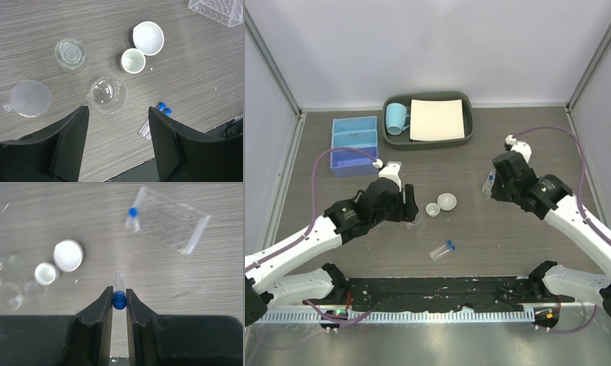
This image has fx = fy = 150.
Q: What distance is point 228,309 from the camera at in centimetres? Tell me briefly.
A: Roughly 30.3 cm.
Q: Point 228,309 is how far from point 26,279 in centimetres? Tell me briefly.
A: Straight line: 46.3 cm.
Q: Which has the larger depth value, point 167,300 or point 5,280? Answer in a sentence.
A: Point 5,280 is farther.
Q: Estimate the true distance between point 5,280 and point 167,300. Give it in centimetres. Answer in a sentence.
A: That's roughly 39.7 cm.
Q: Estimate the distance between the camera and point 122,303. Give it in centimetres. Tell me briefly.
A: Around 12.9 cm.
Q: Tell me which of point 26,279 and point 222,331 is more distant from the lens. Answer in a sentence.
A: Point 26,279, it's more distant.
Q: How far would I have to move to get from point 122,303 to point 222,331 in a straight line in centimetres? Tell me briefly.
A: Around 10.1 cm, point to point.
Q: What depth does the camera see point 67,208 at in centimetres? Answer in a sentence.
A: The camera is 32.4 cm from point 67,208.
